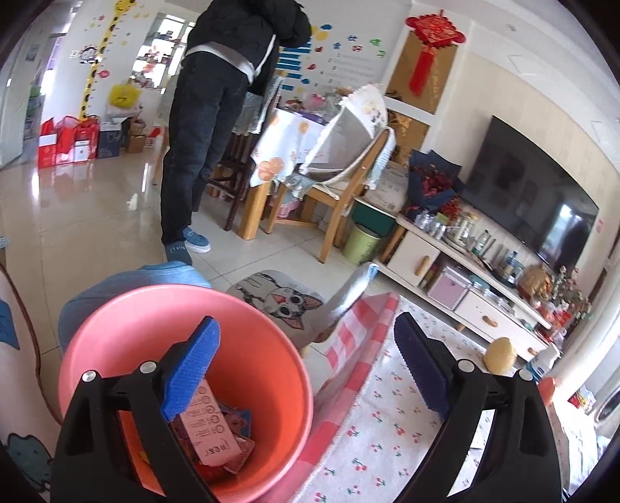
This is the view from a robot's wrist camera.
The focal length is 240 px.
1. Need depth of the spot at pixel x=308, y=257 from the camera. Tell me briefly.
It's roughly 1488 millimetres from the lens.
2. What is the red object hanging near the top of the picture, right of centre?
It is a red hanging decoration with a tassel.
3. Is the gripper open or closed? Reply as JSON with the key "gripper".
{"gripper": "open"}
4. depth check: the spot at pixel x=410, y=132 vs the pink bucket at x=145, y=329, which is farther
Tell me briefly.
I think the spot at pixel x=410, y=132.
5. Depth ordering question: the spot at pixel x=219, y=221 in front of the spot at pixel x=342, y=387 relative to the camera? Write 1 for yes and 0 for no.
0
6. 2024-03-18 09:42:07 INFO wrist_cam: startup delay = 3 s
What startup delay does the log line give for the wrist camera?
The log line gives a startup delay of 3 s.
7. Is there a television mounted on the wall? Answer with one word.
Yes
